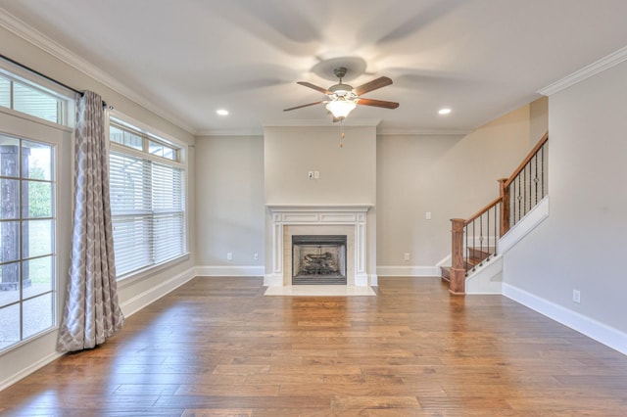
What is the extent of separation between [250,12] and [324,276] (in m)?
3.76

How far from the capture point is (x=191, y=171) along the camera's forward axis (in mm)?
5055

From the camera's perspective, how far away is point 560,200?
3.13m

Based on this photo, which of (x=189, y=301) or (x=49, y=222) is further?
(x=189, y=301)

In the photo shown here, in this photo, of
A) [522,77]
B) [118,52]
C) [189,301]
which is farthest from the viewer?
[189,301]

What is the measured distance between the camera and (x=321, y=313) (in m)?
3.43

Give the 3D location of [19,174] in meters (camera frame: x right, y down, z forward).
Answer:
(-2.27, -0.26, 2.17)

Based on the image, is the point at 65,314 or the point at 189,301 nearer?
the point at 65,314

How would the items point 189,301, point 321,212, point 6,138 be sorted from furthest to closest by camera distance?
point 321,212 > point 189,301 > point 6,138

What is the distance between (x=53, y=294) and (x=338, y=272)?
360 cm

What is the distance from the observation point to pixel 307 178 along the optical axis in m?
4.67

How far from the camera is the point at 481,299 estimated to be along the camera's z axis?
393cm

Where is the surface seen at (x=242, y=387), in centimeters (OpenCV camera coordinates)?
(-52, 130, 204)

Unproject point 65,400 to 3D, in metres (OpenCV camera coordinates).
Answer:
(-1.68, 1.30, 1.90)

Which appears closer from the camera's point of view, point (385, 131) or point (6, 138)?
point (6, 138)

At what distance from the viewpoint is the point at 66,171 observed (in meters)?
2.51

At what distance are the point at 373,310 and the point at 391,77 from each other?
272 centimetres

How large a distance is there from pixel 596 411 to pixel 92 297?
154 inches

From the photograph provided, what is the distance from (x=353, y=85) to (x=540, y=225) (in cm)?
282

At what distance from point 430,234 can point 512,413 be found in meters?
3.58

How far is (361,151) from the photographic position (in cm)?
462

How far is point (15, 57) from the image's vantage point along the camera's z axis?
6.88 feet

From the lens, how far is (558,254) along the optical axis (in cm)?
315
